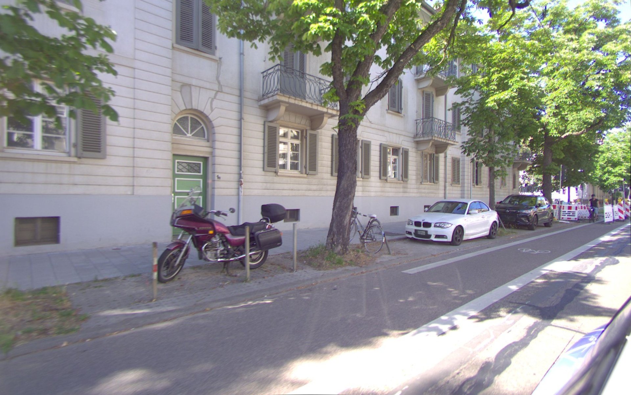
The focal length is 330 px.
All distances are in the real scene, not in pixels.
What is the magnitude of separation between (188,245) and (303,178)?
24.3ft

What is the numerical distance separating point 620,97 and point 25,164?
93.6 ft

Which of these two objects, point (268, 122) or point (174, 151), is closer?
point (174, 151)

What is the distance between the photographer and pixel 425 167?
18581 millimetres

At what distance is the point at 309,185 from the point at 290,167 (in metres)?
1.00

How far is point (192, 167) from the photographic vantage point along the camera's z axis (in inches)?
394

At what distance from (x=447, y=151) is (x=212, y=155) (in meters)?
14.7

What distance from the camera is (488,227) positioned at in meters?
11.2

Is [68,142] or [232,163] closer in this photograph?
[68,142]

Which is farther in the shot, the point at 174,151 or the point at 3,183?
the point at 174,151

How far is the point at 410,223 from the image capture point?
35.4 feet

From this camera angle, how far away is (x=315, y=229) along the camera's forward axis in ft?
39.4

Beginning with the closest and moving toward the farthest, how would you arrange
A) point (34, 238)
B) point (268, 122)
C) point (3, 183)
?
point (3, 183) < point (34, 238) < point (268, 122)

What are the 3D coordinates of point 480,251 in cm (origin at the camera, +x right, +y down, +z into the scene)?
(461, 152, 891)

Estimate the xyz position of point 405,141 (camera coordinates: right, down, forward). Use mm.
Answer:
(4929, -2613, 17070)

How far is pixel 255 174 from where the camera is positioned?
1106cm

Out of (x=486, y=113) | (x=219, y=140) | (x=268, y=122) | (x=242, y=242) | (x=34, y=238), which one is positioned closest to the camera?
(x=242, y=242)

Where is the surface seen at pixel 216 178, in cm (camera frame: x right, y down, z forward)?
(-293, -46, 1012)

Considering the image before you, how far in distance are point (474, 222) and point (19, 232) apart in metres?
12.1

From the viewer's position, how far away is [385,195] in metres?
15.9

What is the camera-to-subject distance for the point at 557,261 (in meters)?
7.46

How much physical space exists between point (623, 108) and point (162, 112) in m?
24.5

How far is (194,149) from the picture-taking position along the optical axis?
32.0 ft
